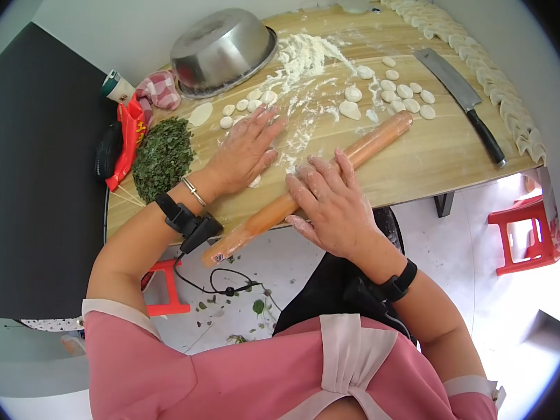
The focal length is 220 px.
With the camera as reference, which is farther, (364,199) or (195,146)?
(195,146)

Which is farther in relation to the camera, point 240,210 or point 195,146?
point 195,146

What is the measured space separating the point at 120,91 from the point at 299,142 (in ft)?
1.884

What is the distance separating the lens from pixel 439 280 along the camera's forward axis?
0.824 meters

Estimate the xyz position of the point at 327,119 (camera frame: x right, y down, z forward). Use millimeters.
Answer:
(81, -152, 336)

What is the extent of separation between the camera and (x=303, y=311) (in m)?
0.457

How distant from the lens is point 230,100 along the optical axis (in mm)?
408

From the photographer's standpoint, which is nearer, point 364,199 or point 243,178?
point 364,199

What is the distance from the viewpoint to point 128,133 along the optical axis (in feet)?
1.318

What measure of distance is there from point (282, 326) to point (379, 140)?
0.445 metres

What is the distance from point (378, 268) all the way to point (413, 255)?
817 millimetres

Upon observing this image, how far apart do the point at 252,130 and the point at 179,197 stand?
0.152 meters

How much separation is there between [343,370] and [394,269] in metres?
0.145

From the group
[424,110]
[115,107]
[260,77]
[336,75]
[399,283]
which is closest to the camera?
[399,283]

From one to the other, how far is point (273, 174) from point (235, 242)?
12.2 cm

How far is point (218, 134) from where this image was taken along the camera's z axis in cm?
39.3

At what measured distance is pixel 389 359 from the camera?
6.90 inches

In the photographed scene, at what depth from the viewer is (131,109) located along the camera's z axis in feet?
1.281

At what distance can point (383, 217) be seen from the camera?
0.405 m

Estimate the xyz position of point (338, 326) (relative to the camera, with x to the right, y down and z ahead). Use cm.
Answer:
(7.8, 15.0, 24.4)

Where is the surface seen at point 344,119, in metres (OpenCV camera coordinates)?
(0.109, -0.151, 0.327)

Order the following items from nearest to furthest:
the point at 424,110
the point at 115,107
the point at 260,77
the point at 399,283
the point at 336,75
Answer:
the point at 399,283 → the point at 424,110 → the point at 336,75 → the point at 260,77 → the point at 115,107

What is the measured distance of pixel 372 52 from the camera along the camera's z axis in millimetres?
339
